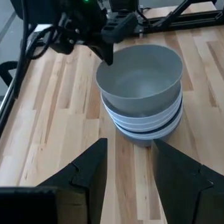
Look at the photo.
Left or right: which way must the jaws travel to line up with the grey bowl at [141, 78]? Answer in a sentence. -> Pretty sure it's right.
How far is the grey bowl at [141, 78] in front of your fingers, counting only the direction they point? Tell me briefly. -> Still 335 mm.
